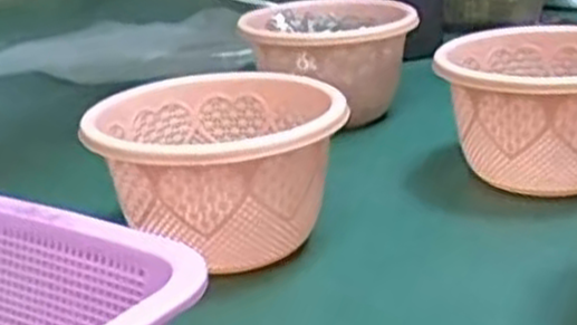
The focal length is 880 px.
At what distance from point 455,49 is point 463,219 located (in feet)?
0.48

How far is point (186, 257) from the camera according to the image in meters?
0.34

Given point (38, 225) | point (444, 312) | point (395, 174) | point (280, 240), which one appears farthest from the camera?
point (395, 174)

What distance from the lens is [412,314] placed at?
43.4 cm

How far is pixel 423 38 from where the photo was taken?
93.7 centimetres

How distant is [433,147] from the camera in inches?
26.11

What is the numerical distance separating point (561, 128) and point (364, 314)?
18.3 cm

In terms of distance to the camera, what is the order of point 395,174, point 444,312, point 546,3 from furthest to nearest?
point 546,3 → point 395,174 → point 444,312

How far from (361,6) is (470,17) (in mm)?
273

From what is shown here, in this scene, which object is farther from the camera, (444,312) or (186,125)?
(186,125)

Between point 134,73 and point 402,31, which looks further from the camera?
point 134,73

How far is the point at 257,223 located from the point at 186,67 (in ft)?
1.43

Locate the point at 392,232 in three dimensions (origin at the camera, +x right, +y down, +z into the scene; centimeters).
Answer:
(6.2, 4.2, 52.2)

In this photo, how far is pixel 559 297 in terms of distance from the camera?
1.468 ft

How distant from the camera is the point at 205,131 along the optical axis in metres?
0.57

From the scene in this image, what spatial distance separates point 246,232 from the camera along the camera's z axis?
18.58 inches

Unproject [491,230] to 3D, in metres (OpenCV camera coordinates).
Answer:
(0.121, 0.041, 0.518)

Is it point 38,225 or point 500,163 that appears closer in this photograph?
point 38,225

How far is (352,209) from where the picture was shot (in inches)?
22.51

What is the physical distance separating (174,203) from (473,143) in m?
0.21

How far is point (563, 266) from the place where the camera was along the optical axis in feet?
1.56

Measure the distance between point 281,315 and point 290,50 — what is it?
0.28 metres

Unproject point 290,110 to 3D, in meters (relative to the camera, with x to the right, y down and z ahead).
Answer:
(0.002, -0.032, 0.550)
